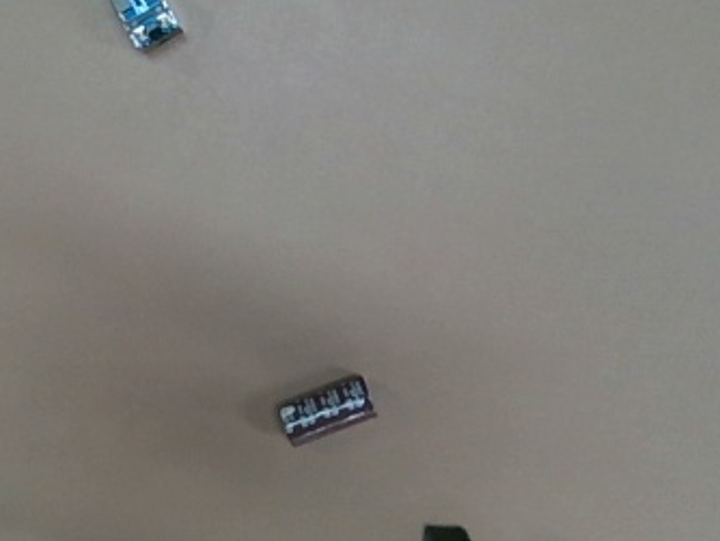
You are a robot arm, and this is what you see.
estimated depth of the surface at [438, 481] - 61 cm
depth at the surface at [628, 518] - 63 cm
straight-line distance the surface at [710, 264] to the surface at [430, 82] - 23 cm
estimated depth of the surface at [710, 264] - 60 cm
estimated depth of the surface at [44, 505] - 57 cm
